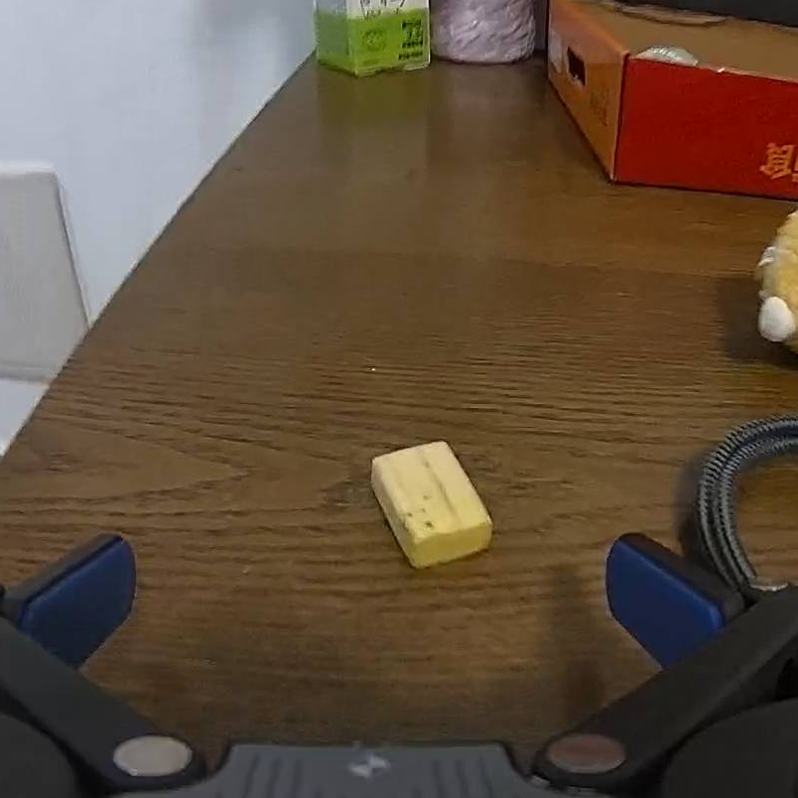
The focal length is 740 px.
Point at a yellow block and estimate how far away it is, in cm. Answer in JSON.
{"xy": [438, 518], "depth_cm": 17.9}
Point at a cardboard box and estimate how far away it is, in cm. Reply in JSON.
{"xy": [769, 110], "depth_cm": 33.8}
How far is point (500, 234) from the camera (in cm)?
32.8
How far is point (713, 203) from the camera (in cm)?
36.0
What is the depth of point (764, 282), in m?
0.238
